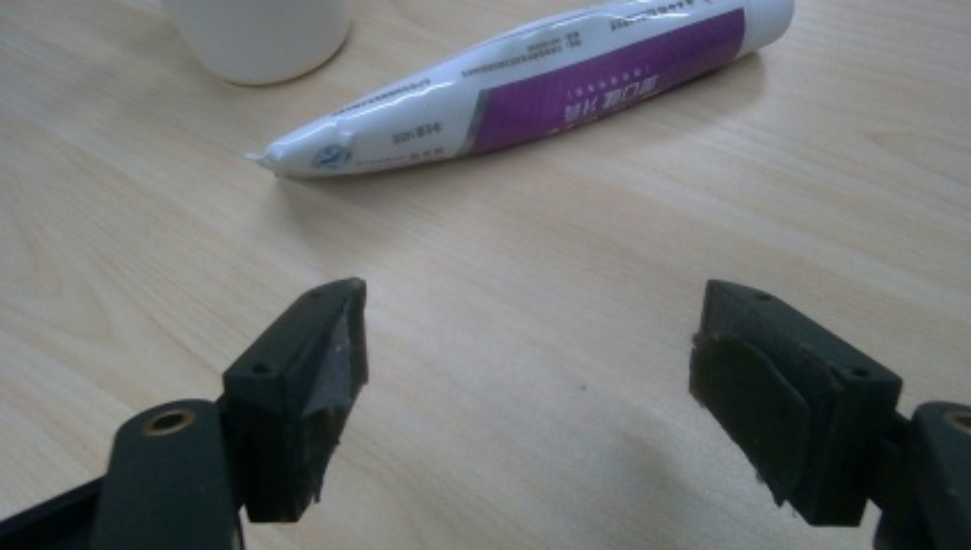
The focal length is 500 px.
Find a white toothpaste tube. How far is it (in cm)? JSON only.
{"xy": [580, 63], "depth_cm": 16.8}
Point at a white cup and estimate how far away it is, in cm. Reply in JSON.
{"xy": [262, 40], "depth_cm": 19.6}
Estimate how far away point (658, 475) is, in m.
0.121
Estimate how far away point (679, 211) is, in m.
0.162
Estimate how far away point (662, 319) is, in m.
0.143
